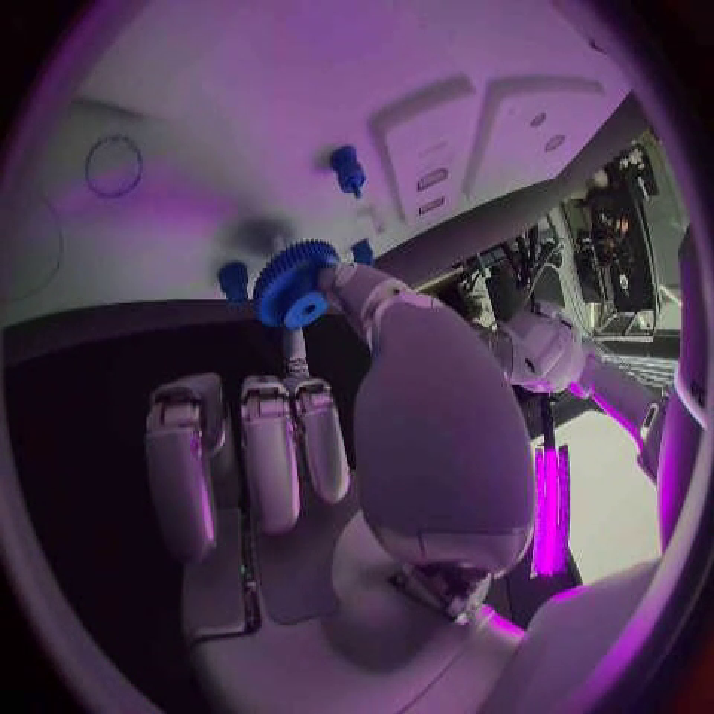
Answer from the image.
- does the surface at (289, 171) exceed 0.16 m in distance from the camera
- no
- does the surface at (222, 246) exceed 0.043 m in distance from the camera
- yes
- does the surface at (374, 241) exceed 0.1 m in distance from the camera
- yes
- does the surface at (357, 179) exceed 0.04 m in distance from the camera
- yes
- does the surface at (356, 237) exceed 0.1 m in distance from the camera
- yes
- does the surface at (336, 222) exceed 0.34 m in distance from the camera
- no
